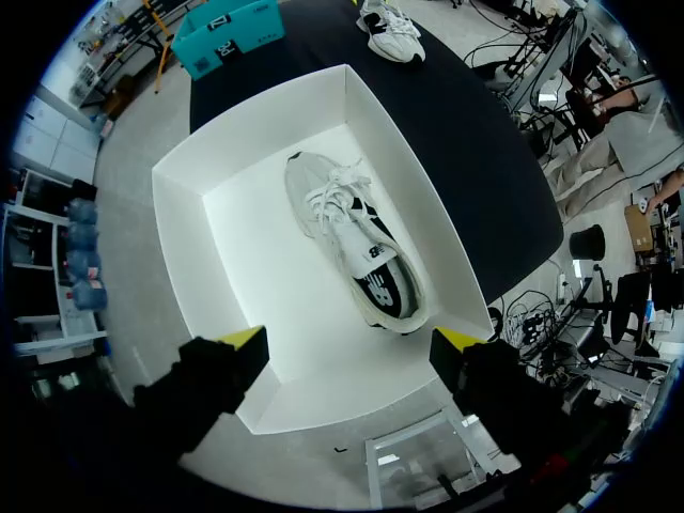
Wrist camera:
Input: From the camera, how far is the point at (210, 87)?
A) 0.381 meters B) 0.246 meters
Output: A) 0.381 meters
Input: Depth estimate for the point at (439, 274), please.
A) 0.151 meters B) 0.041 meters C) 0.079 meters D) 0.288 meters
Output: D) 0.288 meters
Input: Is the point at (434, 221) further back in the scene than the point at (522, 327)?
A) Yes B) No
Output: B) No
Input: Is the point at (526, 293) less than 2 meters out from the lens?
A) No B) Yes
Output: B) Yes
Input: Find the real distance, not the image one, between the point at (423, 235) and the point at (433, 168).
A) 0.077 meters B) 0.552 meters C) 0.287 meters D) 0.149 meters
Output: D) 0.149 meters
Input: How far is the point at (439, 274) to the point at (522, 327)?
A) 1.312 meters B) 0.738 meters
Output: A) 1.312 meters
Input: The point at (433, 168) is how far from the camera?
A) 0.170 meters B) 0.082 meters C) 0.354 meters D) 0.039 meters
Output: C) 0.354 meters
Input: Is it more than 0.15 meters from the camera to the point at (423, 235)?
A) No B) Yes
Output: B) Yes
